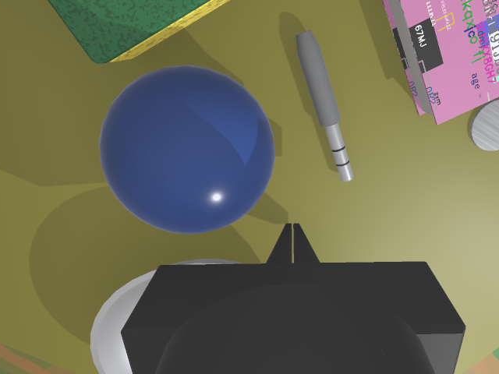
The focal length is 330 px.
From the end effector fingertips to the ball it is 8.7 centimeters.
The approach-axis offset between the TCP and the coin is 0.7 centimeters.
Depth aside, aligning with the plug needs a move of 1.3 centimeters to the right and 6.6 centimeters up.
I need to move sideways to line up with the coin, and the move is 9.6 centimeters to the right.
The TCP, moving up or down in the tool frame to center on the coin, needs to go 5.2 centimeters up.
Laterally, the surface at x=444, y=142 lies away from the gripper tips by 7.4 centimeters to the right.
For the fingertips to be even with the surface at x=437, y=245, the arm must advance 0.9 centimeters.
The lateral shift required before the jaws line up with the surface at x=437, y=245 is 8.1 centimeters to the right.
